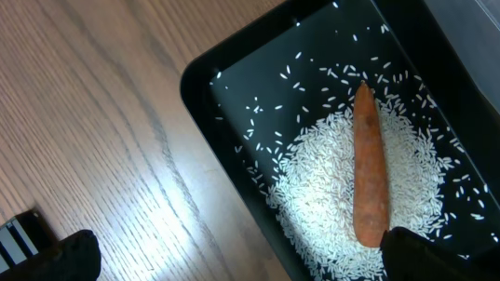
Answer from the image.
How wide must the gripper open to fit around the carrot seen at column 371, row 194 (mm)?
About 23 mm
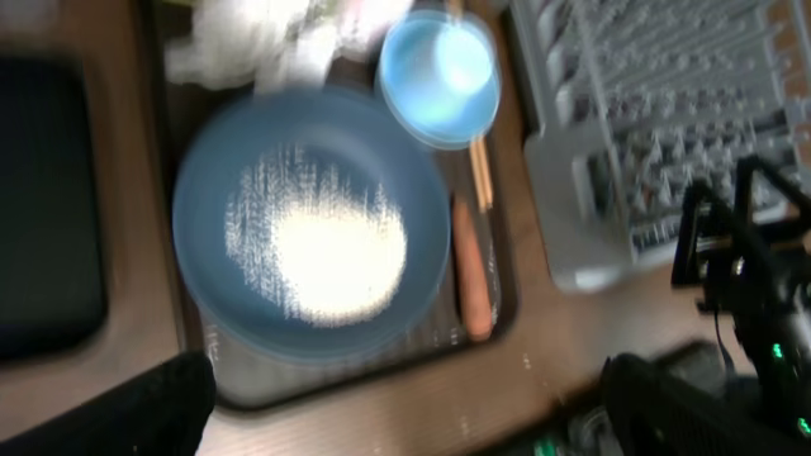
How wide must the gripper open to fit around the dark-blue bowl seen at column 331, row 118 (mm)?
About 209 mm
